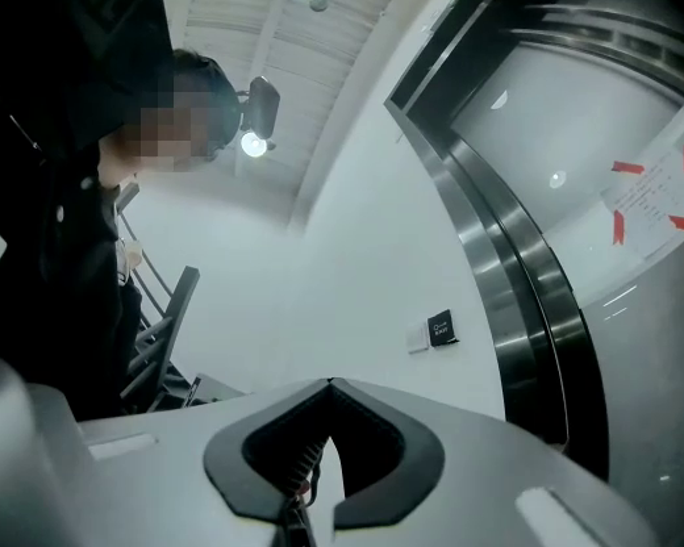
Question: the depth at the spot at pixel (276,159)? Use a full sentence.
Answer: The spot at pixel (276,159) has a depth from the camera of 186.0 in.

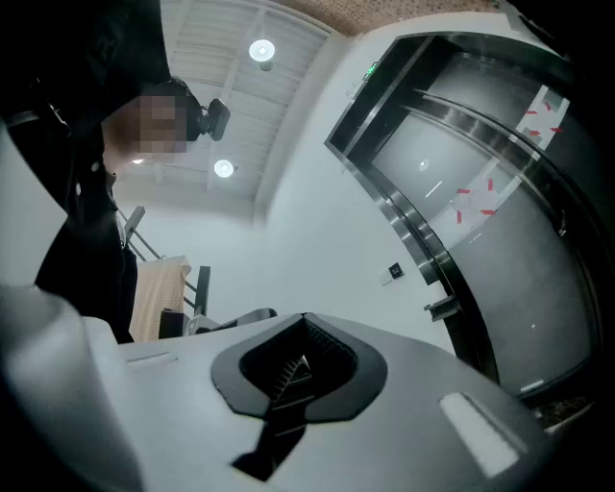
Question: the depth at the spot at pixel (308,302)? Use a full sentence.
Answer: The spot at pixel (308,302) has a depth from the camera of 71.5 in.

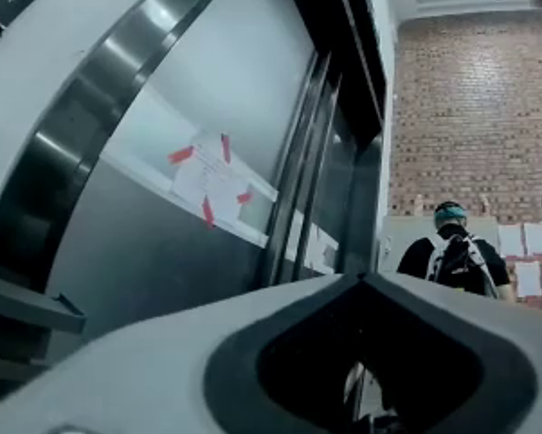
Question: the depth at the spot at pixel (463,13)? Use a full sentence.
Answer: The spot at pixel (463,13) has a depth from the camera of 125.8 in.

